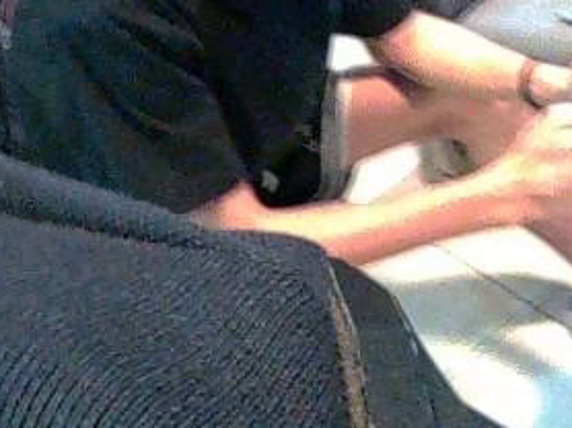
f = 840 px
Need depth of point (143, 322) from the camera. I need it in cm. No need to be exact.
8 cm.

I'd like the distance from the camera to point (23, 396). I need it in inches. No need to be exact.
The camera is 3 in from point (23, 396).

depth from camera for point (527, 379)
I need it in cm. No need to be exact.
It's roughly 119 cm from the lens.

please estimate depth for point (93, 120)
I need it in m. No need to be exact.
0.68 m or so.

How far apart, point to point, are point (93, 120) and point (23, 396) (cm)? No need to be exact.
Approximately 63 cm.

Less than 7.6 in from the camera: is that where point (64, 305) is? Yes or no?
yes

